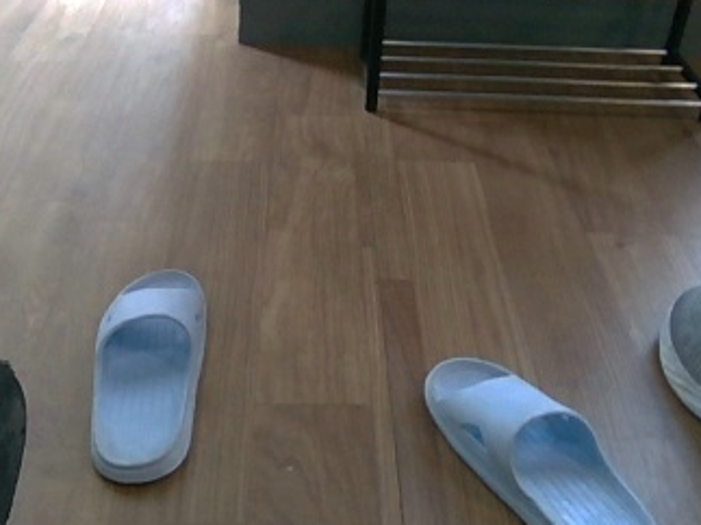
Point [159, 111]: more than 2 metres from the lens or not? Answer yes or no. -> no
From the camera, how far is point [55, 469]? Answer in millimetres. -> It's about 695 millimetres away.
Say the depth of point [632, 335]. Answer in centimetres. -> The depth is 86.3 centimetres.
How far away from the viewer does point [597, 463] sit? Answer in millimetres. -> Maybe 713 millimetres.
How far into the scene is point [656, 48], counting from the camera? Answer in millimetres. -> That's 1479 millimetres.
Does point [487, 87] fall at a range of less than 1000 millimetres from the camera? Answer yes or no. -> no
